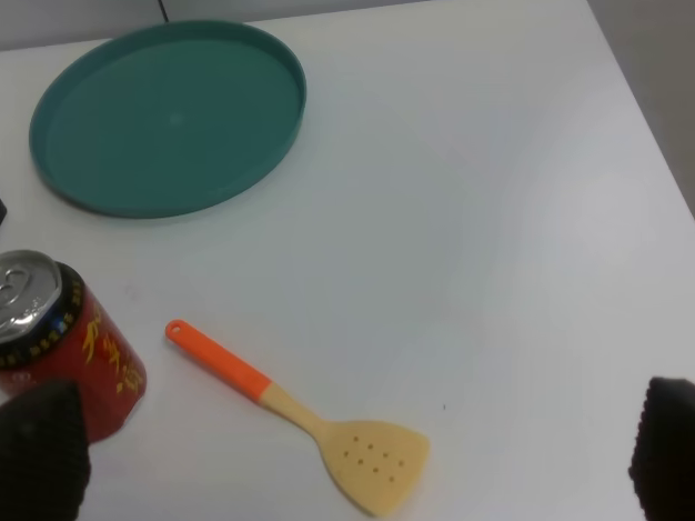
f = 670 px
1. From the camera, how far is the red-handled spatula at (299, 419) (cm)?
39.3
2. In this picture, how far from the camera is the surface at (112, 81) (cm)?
59.3
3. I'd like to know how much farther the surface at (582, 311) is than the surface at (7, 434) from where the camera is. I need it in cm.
33.6
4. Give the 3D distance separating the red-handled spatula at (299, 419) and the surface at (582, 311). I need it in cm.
19.0
